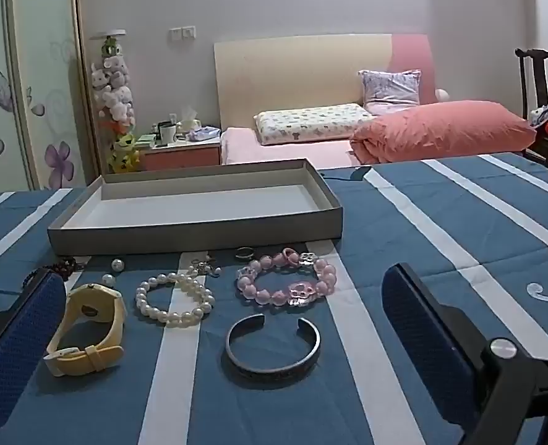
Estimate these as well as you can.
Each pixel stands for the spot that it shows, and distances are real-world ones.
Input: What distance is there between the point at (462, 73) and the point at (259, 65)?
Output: Around 147 cm
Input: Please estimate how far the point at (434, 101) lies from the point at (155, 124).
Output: Around 183 cm
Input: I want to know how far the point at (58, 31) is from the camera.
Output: Around 169 cm
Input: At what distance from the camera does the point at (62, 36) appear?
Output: Around 174 cm
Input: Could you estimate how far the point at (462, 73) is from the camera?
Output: Around 233 cm
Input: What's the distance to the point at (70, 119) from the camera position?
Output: Around 192 cm
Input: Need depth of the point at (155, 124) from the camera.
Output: Around 228 cm
